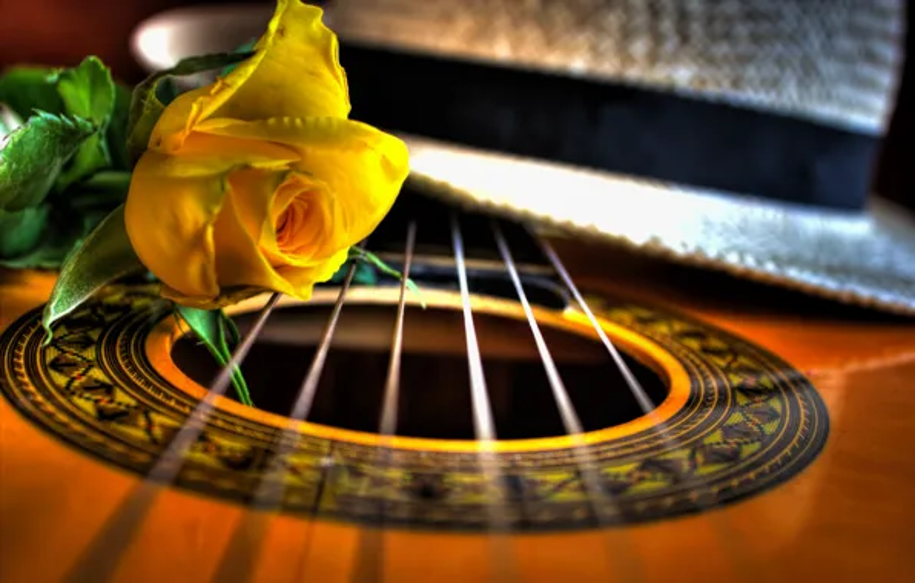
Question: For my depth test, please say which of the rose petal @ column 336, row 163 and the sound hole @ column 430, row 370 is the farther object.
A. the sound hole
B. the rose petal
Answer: A

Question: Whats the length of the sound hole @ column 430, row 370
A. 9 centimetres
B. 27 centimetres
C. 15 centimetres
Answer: A

